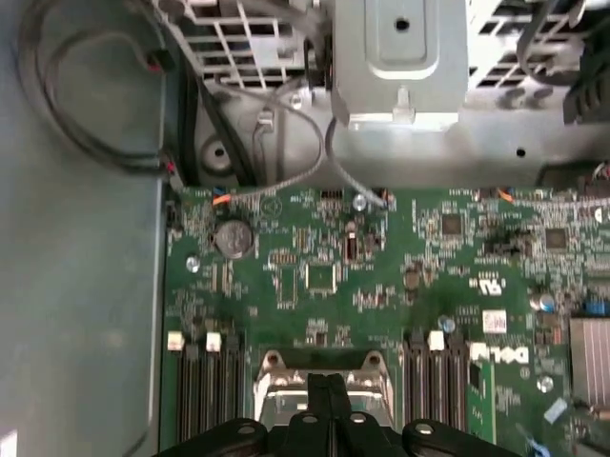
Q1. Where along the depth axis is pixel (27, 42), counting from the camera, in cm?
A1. About 11.0 cm from the camera.

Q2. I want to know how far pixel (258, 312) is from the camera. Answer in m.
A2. Approximately 0.212 m.

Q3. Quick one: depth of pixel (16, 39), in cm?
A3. Somewhere near 11.2 cm.

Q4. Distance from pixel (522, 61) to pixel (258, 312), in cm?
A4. roughly 17.9 cm

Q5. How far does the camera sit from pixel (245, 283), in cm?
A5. About 21.3 cm from the camera.

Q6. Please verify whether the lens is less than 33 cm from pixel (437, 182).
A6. yes

